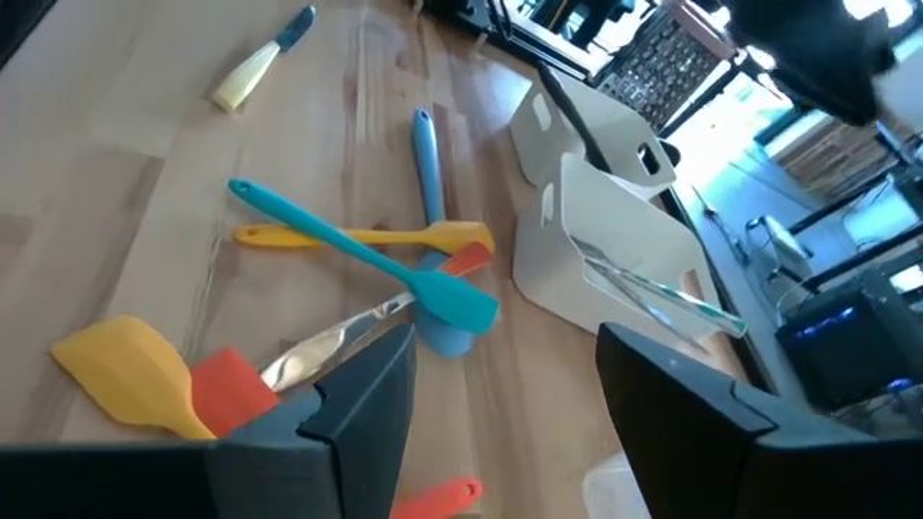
<question>Fingertip proximity: the yellow-handled knife at (245, 77) or the clamped light-blue utensil at (450, 340)?
(a) the clamped light-blue utensil
(b) the yellow-handled knife</question>
<answer>a</answer>
<question>sideways offset the blue spatula at (450, 297) vs gripper
(a) right 25 millimeters
(b) left 25 millimeters</question>
<answer>b</answer>
<question>What's the left-right and up-down distance between where the gripper is pointing and the yellow spatula at (120, 359)?
(a) left 185 millimeters, down 72 millimeters
(b) left 185 millimeters, up 72 millimeters
(c) right 185 millimeters, up 72 millimeters
(d) right 185 millimeters, down 72 millimeters</question>
<answer>a</answer>
<question>Robot self-check: advance 100 millimeters in gripper direction; still short of the blue spatula at (450, 297)?
(a) No
(b) Yes</question>
<answer>b</answer>
